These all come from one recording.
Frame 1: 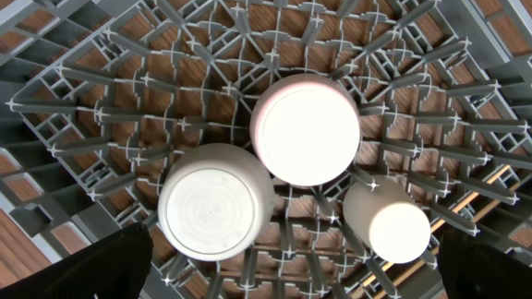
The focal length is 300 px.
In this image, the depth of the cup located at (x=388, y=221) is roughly 0.272 m.
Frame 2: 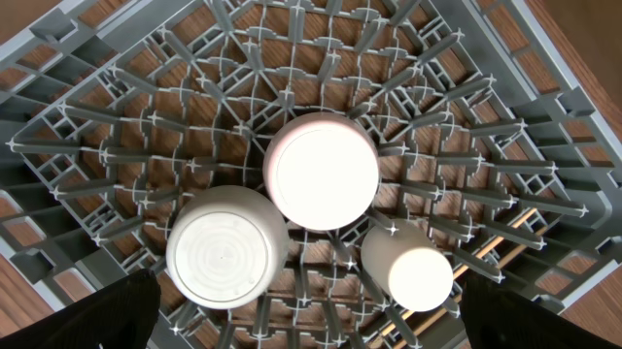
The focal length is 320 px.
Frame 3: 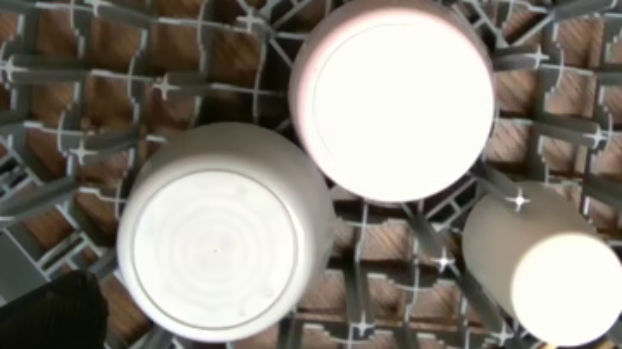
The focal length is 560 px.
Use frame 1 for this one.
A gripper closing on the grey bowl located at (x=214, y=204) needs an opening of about 0.105 m.
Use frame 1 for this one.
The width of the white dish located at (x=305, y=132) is 0.104 m.
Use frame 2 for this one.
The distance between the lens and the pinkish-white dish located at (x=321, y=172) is 0.277 m.
